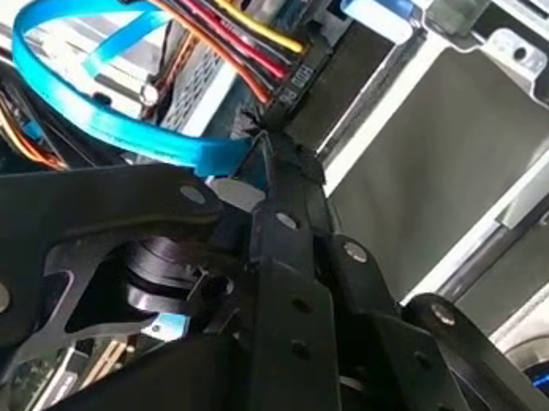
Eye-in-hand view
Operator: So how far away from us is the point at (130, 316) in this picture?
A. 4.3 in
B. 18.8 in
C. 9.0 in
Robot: A
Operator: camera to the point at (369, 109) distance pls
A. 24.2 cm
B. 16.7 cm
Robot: B
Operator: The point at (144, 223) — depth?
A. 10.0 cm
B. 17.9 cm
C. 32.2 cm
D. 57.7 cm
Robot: A
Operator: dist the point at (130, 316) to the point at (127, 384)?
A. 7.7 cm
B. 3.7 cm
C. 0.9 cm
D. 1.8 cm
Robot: B
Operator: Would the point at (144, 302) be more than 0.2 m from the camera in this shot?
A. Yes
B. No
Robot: B
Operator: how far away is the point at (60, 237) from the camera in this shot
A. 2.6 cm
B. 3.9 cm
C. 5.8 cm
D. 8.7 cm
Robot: D
